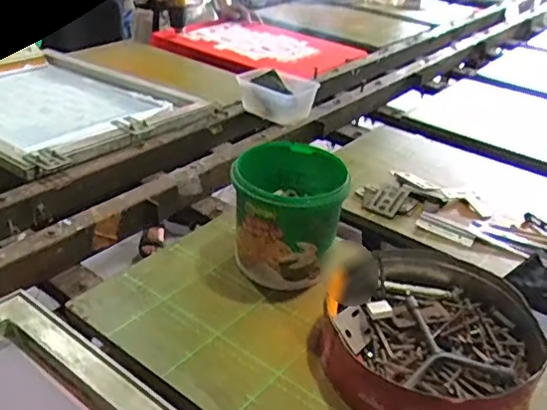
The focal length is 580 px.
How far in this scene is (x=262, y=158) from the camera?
89.0cm

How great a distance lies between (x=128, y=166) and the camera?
110.4 cm

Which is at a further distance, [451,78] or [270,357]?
[451,78]

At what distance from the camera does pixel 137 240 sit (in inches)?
95.17

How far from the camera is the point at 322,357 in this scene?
0.715 metres

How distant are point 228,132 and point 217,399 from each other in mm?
719

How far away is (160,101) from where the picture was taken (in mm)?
1323

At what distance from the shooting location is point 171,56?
1.856m

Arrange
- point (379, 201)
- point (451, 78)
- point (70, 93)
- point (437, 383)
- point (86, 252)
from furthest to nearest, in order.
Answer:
point (451, 78) → point (70, 93) → point (379, 201) → point (86, 252) → point (437, 383)

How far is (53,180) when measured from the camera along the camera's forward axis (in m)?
0.984

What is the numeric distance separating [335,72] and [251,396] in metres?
1.055

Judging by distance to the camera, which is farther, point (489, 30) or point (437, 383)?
point (489, 30)

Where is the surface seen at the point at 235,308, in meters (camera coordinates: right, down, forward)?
(-0.053, 0.144, 0.806)

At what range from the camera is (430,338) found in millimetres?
707

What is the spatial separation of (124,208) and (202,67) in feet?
3.158

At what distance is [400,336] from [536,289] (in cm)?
31.5

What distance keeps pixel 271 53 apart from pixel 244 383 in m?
1.244

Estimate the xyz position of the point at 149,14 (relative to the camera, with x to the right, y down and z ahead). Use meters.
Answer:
(-0.426, -0.656, 2.006)

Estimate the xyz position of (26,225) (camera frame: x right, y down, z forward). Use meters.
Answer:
(-0.398, 0.033, 0.938)

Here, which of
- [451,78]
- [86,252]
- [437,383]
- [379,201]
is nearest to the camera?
[437,383]

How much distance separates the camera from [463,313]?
76.4cm

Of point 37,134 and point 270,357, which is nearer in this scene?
point 270,357

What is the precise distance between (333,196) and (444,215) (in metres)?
0.321
